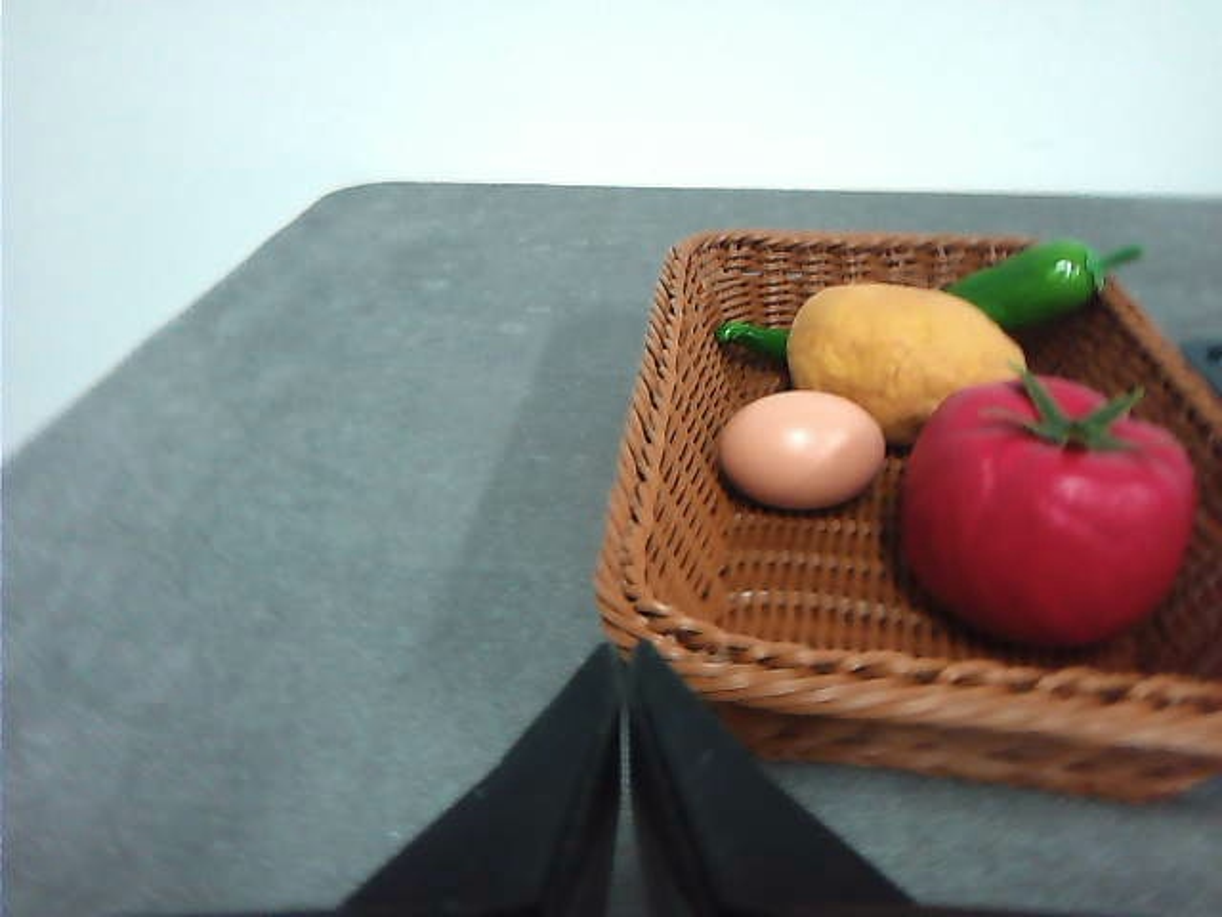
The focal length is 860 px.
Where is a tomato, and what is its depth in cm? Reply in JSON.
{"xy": [1045, 505], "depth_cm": 23.1}
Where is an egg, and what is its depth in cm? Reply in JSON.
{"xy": [799, 449], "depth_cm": 30.4}
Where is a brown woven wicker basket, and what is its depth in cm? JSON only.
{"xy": [791, 616], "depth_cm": 28.2}
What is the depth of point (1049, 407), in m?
0.253
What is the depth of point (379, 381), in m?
0.428
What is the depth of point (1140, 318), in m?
0.350
